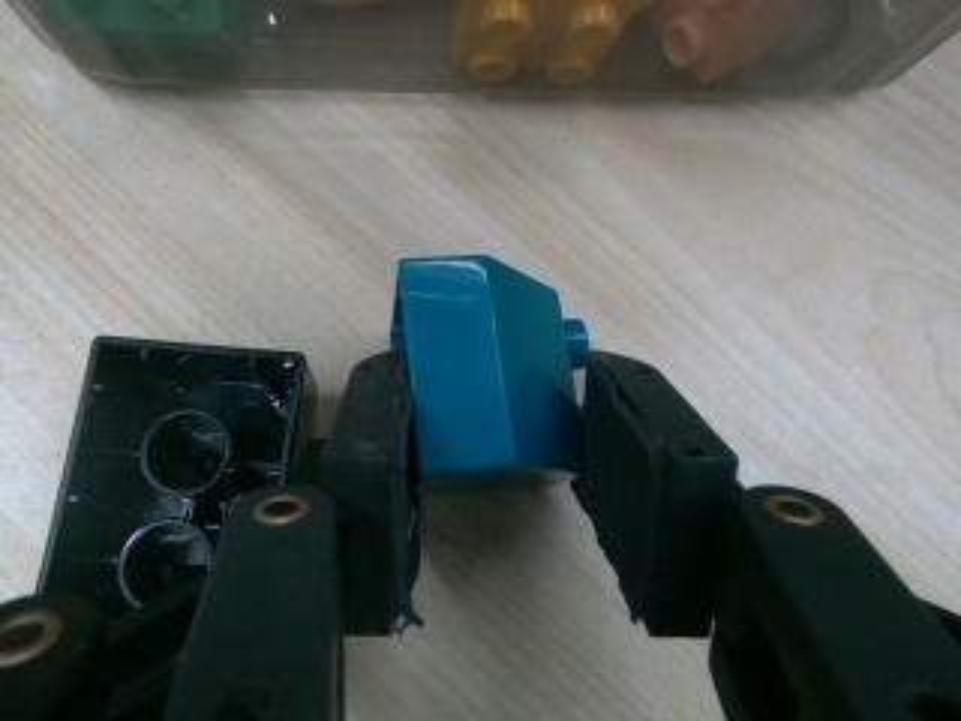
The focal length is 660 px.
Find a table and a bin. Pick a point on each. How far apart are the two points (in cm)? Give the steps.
Table: at (893, 301), depth: about 13.7 cm
Bin: at (439, 61), depth: about 13.3 cm
Offset across the image: about 10.7 cm
Depth offset = 13.7 - 13.3 = 0.4 cm
Total distance = sqrt(offset across the image^2 + depth offset^2) = sqrt(10.7^2 + 0.4^2) = 10.7 cm
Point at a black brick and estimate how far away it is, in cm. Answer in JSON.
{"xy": [178, 464], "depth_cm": 9.6}
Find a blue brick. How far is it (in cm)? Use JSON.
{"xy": [485, 368], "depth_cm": 8.4}
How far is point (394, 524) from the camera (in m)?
0.071
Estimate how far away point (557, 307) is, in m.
0.097
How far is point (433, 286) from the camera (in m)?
0.086
